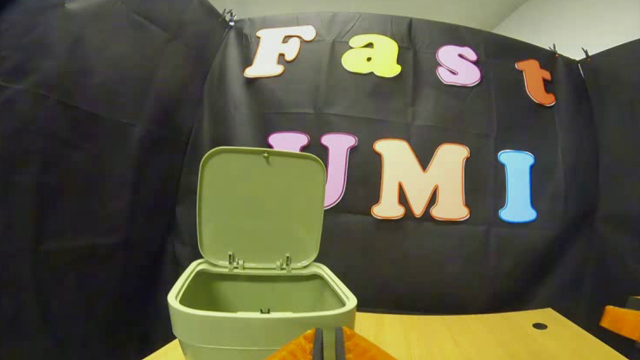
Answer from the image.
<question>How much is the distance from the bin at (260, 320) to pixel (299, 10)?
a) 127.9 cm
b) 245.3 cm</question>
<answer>a</answer>
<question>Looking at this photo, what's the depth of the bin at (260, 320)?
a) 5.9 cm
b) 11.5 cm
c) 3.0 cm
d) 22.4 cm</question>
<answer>d</answer>
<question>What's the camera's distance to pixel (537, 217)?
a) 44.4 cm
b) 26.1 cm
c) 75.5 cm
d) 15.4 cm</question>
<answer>c</answer>
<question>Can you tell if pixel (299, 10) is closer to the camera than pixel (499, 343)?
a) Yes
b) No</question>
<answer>b</answer>
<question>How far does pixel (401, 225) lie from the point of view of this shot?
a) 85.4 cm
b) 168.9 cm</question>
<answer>a</answer>
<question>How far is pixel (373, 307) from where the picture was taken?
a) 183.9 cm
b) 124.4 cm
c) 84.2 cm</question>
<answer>c</answer>
